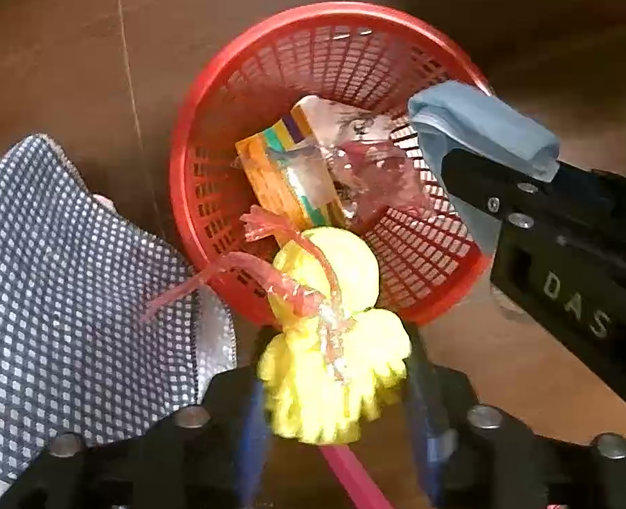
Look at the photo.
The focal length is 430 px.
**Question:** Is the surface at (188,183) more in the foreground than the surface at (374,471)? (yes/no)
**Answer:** Yes.

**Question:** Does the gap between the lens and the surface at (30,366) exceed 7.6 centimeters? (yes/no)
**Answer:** Yes.

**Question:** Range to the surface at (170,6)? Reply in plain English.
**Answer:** Depth: 37.5 centimeters.

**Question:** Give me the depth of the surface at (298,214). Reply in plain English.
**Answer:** It's roughly 32.8 centimeters from the lens.

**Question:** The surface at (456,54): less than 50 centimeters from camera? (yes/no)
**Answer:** Yes.

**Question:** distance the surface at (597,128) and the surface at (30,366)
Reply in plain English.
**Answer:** Around 58.5 centimeters.

